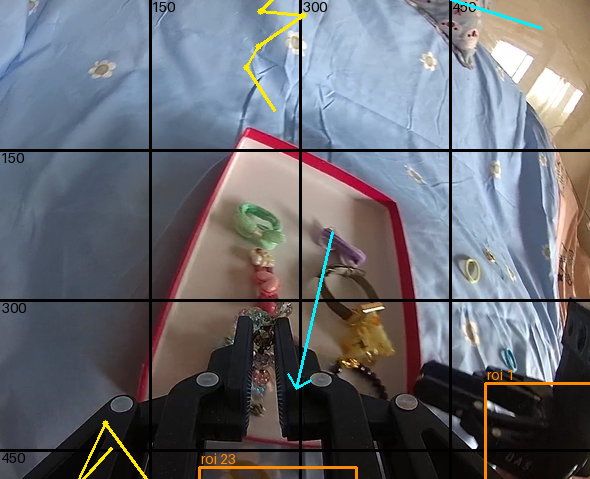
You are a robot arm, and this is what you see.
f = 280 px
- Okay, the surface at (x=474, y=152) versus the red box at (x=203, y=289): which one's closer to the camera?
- The red box at (x=203, y=289)
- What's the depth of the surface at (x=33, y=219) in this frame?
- 6.5 inches
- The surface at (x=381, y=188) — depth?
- 15.6 inches
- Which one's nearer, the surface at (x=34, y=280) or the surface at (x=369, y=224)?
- The surface at (x=34, y=280)
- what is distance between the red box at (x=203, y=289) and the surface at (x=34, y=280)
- 5.5 inches
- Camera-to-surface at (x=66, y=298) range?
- 5.7 inches
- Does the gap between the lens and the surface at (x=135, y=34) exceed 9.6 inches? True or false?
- True
